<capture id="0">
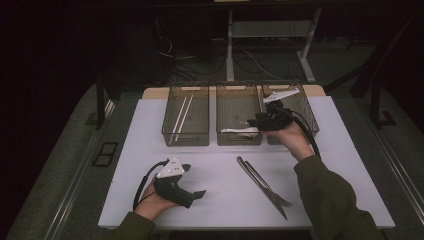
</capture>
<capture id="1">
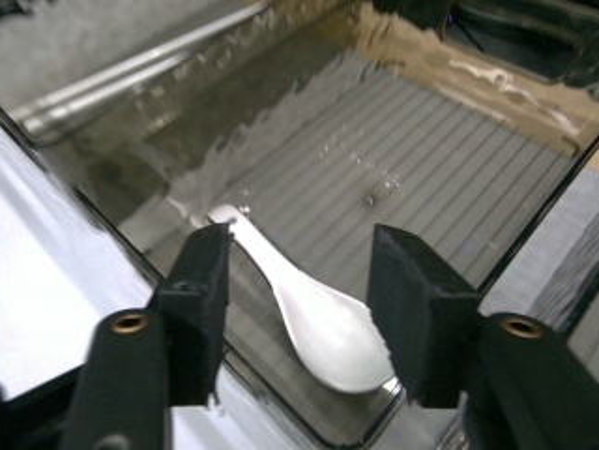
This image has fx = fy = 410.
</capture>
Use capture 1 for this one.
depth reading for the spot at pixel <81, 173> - 0.199 m.
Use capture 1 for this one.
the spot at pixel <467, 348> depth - 0.073 m.
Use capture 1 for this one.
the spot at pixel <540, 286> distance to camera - 0.221 m.
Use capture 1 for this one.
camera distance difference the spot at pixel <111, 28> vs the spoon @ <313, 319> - 0.130 m.
